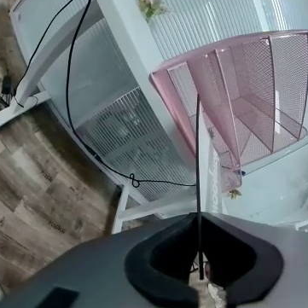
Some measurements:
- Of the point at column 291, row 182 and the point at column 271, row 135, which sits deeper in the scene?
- The point at column 291, row 182.
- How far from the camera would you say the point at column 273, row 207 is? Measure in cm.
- About 132.4 cm.
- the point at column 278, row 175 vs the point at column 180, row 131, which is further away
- The point at column 278, row 175.
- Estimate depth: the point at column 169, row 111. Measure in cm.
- About 16.5 cm.
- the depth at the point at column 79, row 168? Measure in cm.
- About 88.2 cm.
